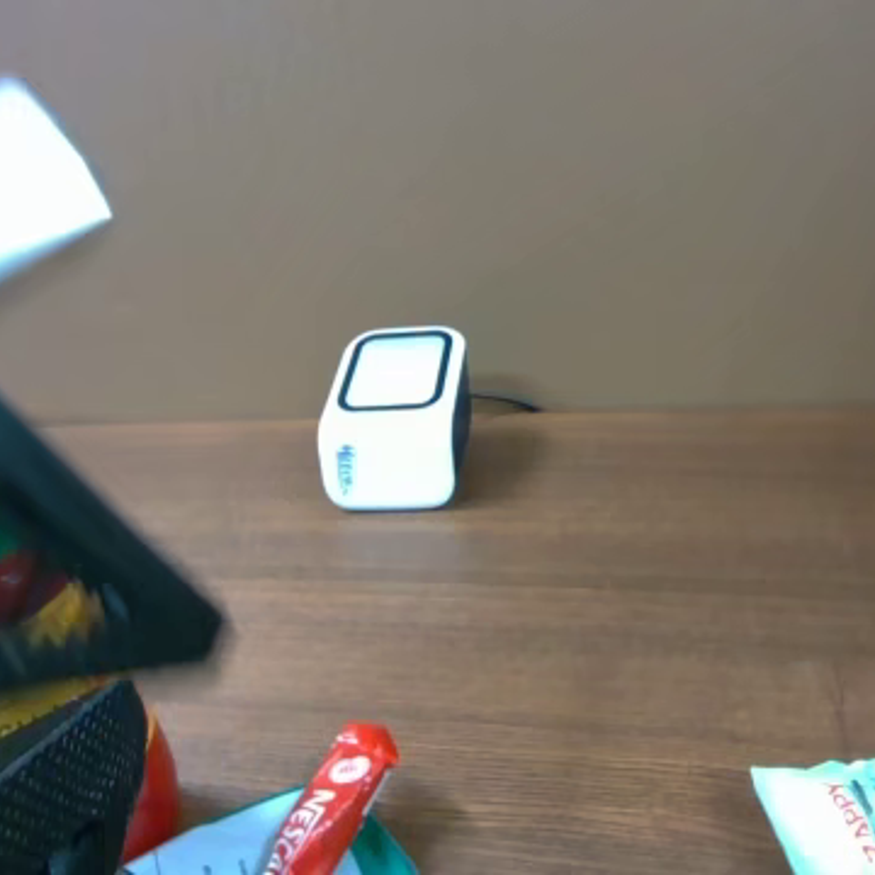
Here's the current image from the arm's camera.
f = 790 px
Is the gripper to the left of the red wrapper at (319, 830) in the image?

Nope.

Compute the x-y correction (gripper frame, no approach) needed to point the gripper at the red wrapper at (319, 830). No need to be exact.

It's 7 cm left and 16 cm down.

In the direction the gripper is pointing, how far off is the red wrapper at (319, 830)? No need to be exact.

Close to 12 cm.

